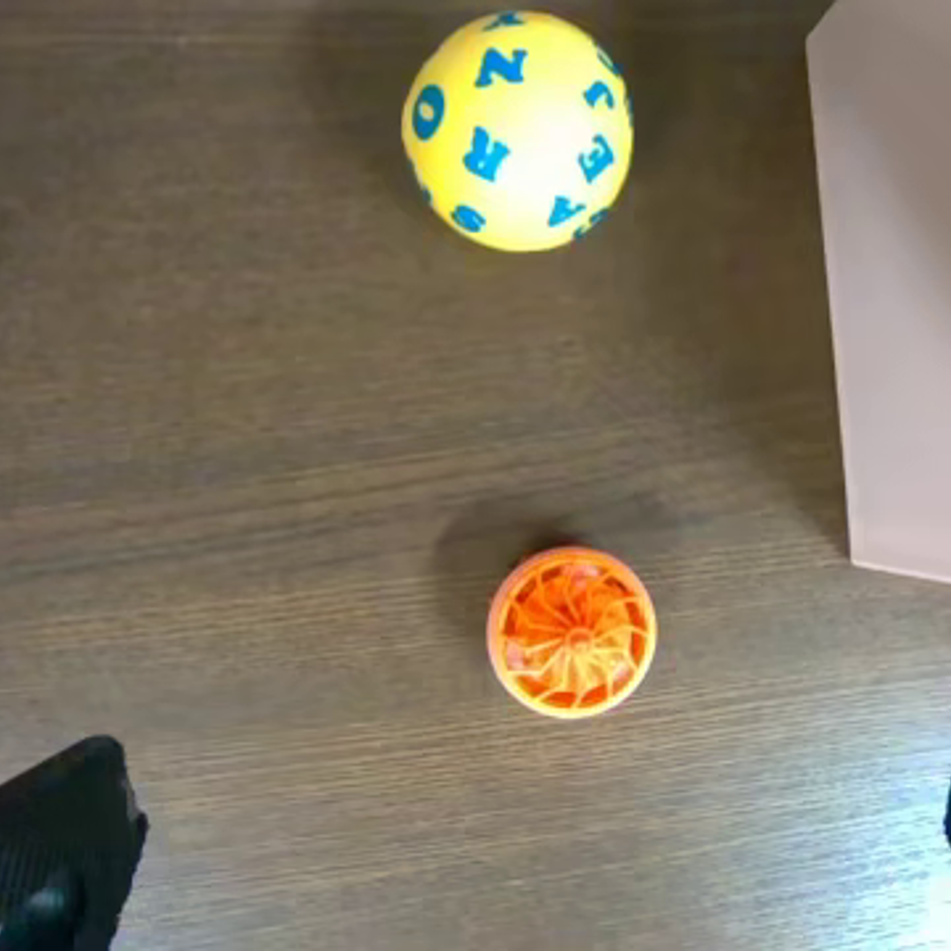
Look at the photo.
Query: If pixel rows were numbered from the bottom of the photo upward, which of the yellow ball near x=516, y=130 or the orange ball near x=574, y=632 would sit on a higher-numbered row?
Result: the yellow ball
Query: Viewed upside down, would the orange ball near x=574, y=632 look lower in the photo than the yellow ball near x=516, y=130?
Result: no
